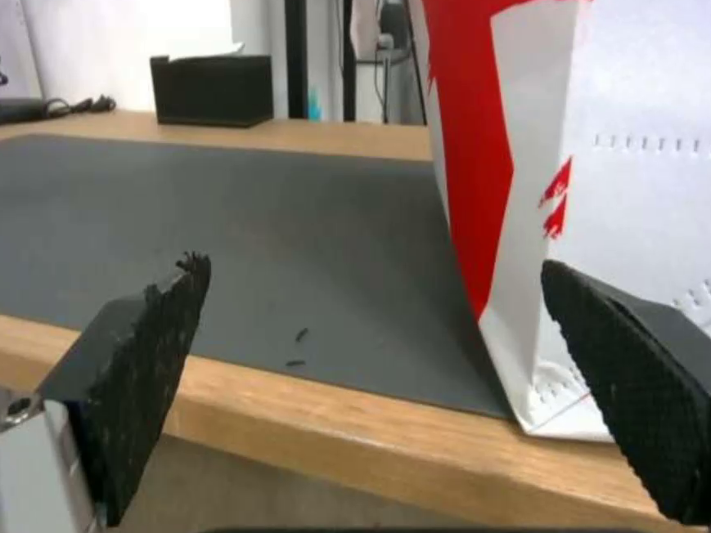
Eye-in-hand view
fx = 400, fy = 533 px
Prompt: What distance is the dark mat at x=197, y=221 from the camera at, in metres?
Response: 0.375 metres.

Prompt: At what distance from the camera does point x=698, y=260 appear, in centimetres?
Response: 17.4 centimetres.

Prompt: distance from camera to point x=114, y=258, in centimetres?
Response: 31.6 centimetres.

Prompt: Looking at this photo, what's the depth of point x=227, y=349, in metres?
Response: 0.234 metres.

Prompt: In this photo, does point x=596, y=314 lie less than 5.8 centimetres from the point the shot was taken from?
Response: No.

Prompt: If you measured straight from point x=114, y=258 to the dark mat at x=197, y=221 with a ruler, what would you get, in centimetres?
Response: 7.9 centimetres.

